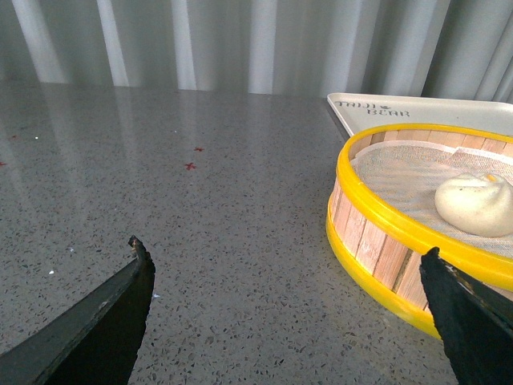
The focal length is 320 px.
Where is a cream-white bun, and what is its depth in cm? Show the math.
Pixel: (474, 204)
Edge pixels: (474, 176), (474, 233)
Size in pixels = 233 − 176 = 57 px
True size ≈ 4.5 cm
Depth = focal length × true size ÷ size in pixels = 320 × 4.5 ÷ 57 = 25.3 cm
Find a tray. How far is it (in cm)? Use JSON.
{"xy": [361, 111], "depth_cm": 60.2}
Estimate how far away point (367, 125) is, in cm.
53.7
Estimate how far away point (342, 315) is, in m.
0.208
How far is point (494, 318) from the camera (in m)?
0.073
